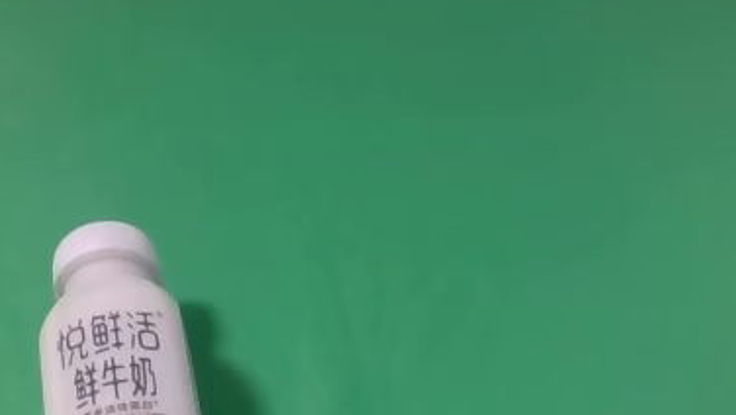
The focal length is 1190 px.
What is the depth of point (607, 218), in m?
0.525
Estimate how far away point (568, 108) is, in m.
0.577
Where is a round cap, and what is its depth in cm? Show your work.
Pixel: (108, 237)
Endpoints: (53, 261), (151, 242)
Apparent size = √((151 - 53)² + (261 - 242)²) = 100 px
Real size ≈ 3.7 cm
Distance from the camera = focal length × real size / apparent size = 1190 × 3.7 / 100 = 44.0 cm
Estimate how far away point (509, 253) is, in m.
0.511
